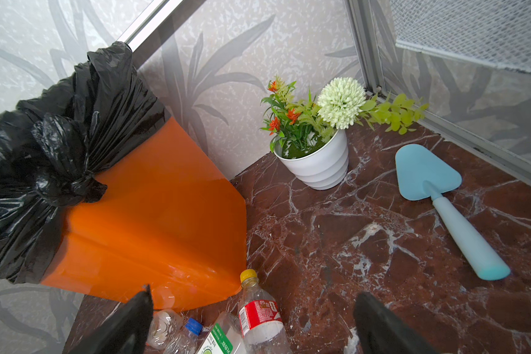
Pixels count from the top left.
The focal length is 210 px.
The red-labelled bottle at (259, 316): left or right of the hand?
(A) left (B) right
(B) right
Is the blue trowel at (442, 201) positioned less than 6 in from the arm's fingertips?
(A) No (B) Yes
(A) No
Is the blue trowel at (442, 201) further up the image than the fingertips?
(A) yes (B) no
(A) yes
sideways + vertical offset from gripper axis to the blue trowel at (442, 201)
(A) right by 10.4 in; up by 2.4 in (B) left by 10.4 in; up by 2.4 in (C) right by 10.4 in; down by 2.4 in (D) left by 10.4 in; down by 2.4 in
(C) right by 10.4 in; down by 2.4 in
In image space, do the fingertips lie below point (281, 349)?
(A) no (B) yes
(A) no
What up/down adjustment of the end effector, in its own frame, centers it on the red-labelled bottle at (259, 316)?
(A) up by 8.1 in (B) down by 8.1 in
(B) down by 8.1 in
